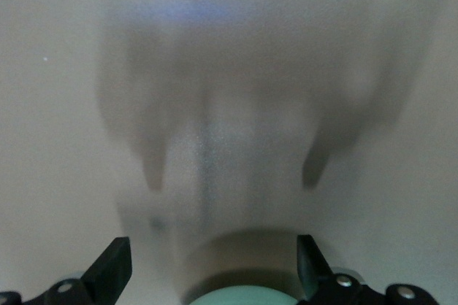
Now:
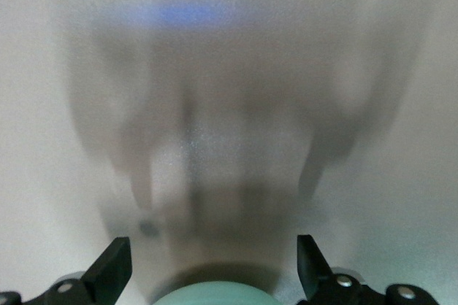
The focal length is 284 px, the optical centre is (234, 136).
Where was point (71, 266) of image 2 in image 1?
hidden
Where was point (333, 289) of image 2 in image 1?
on the gripper
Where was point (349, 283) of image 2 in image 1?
on the gripper
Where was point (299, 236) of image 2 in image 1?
on the gripper
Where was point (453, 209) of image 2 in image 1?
out of view
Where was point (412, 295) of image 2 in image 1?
on the gripper
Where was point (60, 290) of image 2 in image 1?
on the gripper
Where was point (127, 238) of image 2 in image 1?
on the gripper
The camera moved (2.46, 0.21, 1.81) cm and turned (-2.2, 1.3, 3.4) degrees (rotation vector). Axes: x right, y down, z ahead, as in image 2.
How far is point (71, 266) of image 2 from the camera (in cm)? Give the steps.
Match in image 1: hidden, so can't triangulate
Depth by eye ~ 18.4 cm
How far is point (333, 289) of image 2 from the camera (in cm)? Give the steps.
Match in image 1: it moves with the camera, so can't triangulate
Depth by eye ~ 10.0 cm
